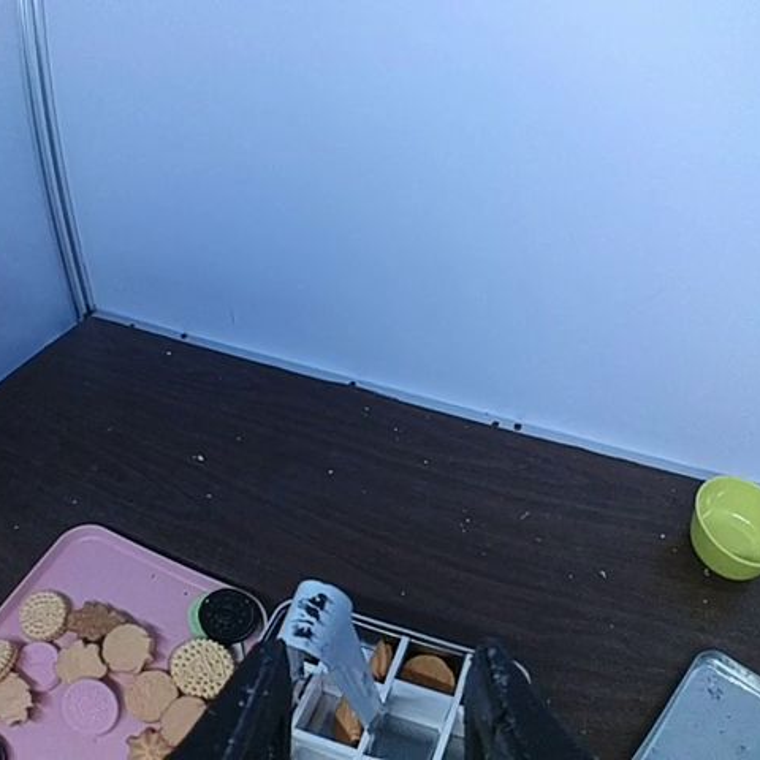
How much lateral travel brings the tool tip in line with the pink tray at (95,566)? left by 24.7cm
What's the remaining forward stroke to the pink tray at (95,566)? 25.1cm
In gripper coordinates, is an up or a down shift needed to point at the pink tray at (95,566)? down
